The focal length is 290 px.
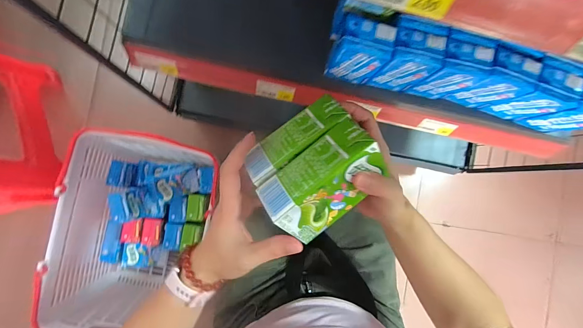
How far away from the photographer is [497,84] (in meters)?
0.38

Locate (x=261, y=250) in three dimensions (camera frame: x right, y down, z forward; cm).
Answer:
(-2.6, 7.5, 24.9)

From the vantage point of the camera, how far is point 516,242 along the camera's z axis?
1.11m

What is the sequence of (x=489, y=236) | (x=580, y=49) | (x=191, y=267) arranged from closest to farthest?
(x=580, y=49) → (x=191, y=267) → (x=489, y=236)

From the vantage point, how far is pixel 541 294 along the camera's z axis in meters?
1.03

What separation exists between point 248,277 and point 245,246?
0.24m

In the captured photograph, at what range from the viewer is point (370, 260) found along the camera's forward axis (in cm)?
48.3

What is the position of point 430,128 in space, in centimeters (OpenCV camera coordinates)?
(24.0, -6.1, 48.9)

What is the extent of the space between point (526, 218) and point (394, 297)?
2.910ft

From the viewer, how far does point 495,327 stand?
1.023ft

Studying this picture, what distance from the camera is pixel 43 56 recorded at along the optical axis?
0.78 metres

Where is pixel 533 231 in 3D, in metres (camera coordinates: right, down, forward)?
(0.904, 0.252, 1.033)

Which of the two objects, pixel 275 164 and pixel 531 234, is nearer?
pixel 275 164

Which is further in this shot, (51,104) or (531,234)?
(531,234)

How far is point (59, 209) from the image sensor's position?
0.60 meters

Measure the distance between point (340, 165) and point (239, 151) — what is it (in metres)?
0.09

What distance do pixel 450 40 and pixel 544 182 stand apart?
3.297 ft

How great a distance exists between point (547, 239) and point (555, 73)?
3.074 feet

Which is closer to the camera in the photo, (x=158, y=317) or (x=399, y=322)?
(x=158, y=317)

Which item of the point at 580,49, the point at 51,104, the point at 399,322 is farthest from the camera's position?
the point at 51,104

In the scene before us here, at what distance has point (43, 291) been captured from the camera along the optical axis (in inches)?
23.39

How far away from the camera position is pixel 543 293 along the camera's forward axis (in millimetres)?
1031

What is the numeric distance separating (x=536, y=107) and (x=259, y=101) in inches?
22.14
